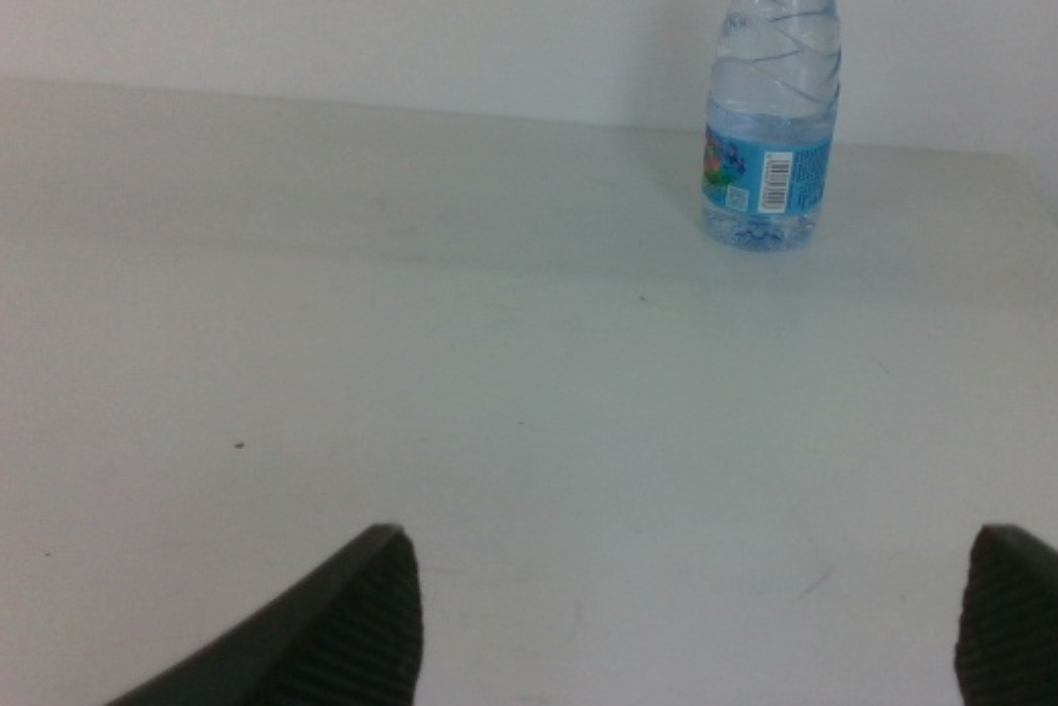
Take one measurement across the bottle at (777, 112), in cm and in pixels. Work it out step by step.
True span ≈ 6.2 cm
Edges: (707, 107), (833, 116)
Apparent span = sqrt((833 - 707)^2 + (116 - 107)^2) = 126 px
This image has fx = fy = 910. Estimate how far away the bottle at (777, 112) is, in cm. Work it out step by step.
Distance from the camera = focal length * true span / apparent span = 910 * 6.2 / 126 = 44.8 cm
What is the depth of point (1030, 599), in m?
0.10
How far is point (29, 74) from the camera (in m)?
0.63
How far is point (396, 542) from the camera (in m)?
0.11
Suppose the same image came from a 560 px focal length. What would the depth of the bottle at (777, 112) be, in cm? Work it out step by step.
Distance from the camera = focal length * true span / apparent span = 560 * 6.2 / 126 = 27.6 cm
